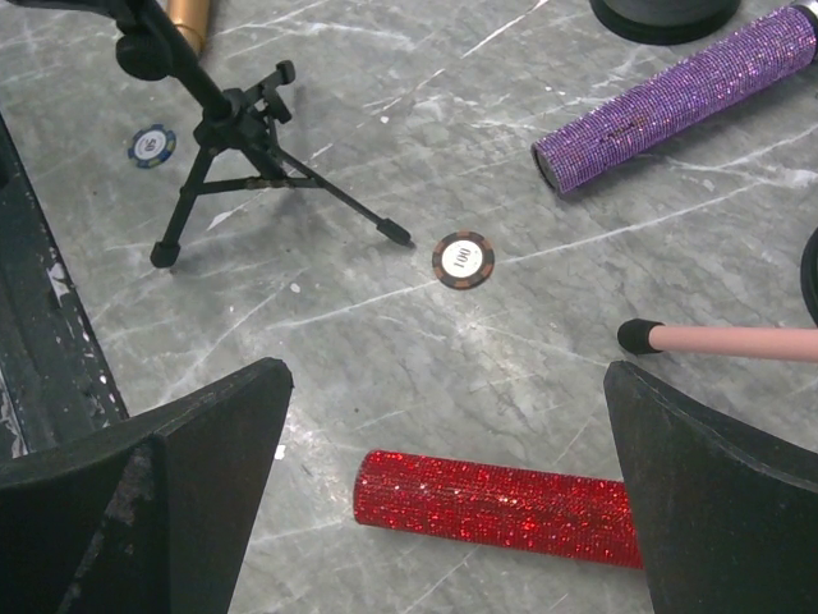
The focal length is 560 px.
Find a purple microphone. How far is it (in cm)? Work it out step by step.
Location: (817, 28)
Edge pixels: (695, 53), (723, 108)
Apparent size = √((723 - 695)² + (108 - 53)²) = 62 px
Physical size ≈ 3.8 cm
Depth = focal length × physical size / apparent size = 560 × 3.8 / 62 = 34.3 cm
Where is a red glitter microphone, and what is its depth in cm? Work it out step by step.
Location: (556, 514)
Edge pixels: (495, 544), (507, 467)
Apparent size = √((507 - 495)² + (544 - 467)²) = 78 px
Physical size ≈ 3.7 cm
Depth = focal length × physical size / apparent size = 560 × 3.7 / 78 = 26.6 cm
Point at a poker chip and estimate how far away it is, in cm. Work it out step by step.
Location: (463, 256)
Edge pixels: (435, 274), (491, 246)
Apparent size = √((491 - 435)² + (274 - 246)²) = 63 px
Physical size ≈ 4.0 cm
Depth = focal length × physical size / apparent size = 560 × 4.0 / 63 = 35.6 cm
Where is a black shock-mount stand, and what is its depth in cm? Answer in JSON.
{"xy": [154, 54], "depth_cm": 26.0}
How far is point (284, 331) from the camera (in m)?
0.361
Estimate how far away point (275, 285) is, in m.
0.374
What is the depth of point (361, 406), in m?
0.335
